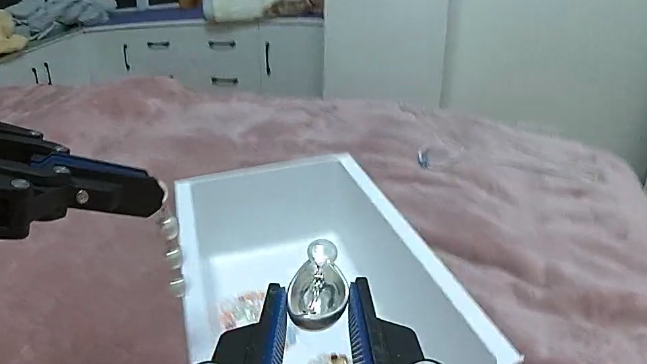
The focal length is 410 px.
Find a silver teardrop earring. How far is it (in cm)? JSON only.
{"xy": [318, 296], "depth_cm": 11.6}
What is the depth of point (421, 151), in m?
0.604
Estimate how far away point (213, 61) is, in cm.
174.7
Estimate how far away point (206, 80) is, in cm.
180.4
